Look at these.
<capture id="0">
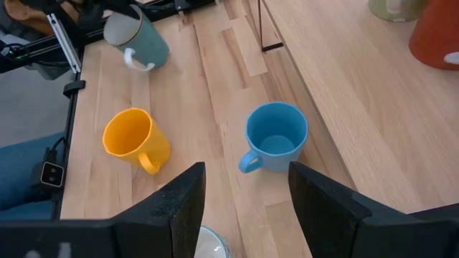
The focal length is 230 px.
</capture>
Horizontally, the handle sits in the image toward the left.
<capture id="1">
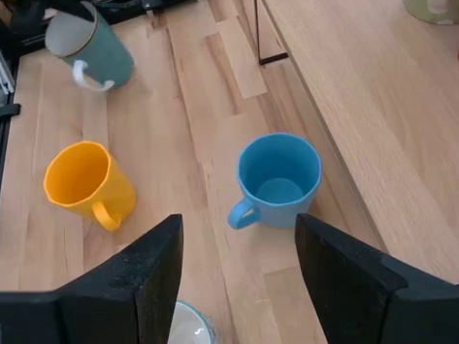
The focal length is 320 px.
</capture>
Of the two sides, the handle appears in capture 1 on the left.
